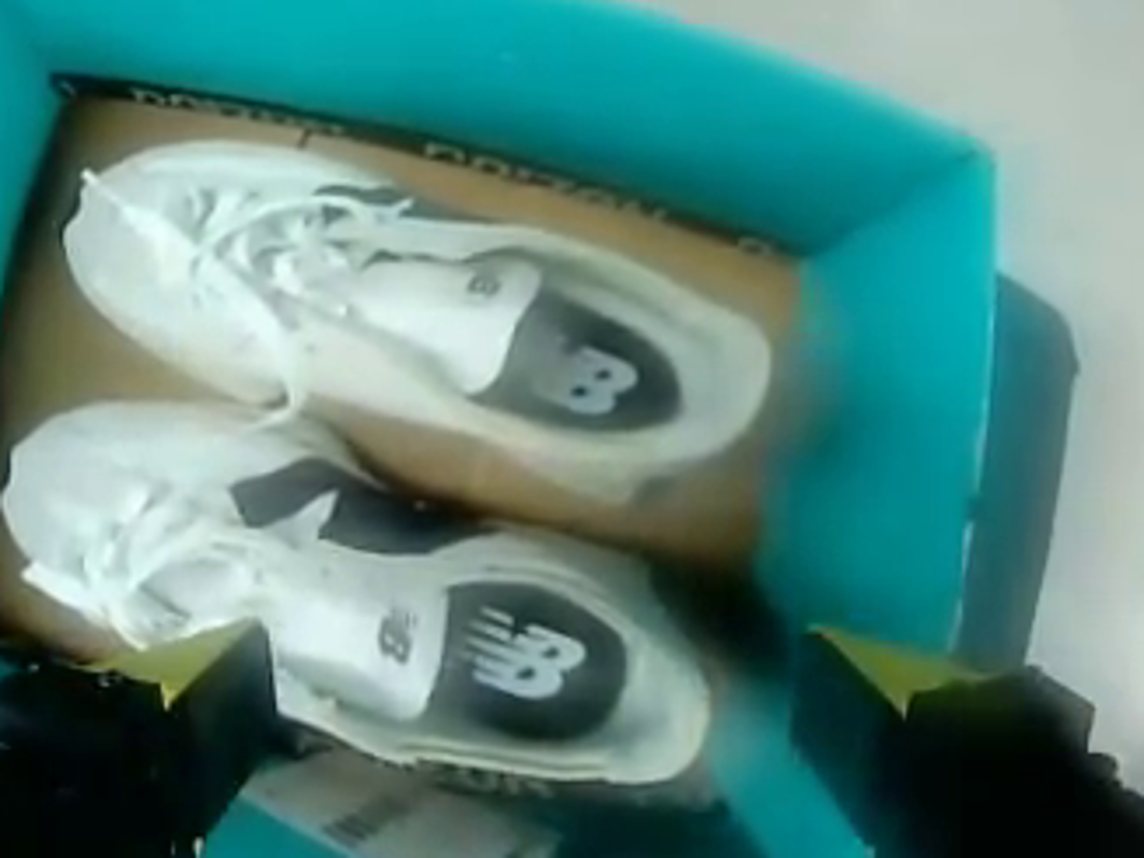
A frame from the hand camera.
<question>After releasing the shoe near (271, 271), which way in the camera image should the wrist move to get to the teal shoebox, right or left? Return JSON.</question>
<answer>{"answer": "right"}</answer>
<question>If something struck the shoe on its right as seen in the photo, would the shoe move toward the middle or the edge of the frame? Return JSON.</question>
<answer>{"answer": "the edge"}</answer>
